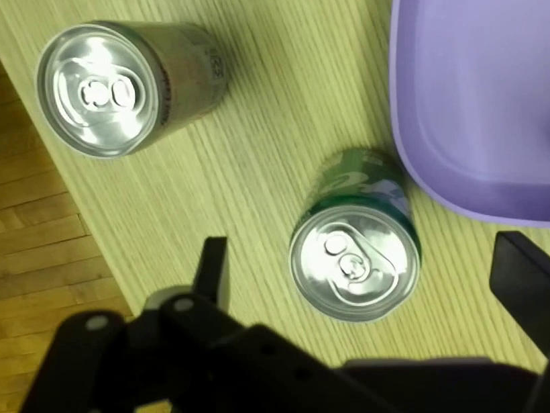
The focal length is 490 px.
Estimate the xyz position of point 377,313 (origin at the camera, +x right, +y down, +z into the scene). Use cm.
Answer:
(4.4, 4.7, 21.4)

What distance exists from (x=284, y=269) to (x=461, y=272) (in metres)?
0.112

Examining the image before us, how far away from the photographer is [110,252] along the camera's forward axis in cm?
35.0

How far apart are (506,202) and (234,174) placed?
6.41 inches

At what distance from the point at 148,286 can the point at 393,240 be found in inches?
8.23

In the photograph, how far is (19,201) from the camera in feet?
3.869

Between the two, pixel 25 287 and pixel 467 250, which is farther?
pixel 25 287

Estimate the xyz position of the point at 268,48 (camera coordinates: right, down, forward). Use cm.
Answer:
(-0.4, -9.2, 28.6)

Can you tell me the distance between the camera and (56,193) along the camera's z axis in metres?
1.152

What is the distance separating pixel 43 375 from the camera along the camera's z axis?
92 mm

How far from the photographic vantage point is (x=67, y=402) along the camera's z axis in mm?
85

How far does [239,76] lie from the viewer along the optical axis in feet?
0.964

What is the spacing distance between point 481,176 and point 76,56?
225mm

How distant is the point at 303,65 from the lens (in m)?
0.285

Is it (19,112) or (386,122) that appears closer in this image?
(386,122)

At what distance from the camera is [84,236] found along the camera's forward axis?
1.177 meters

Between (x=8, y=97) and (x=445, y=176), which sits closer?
(x=445, y=176)
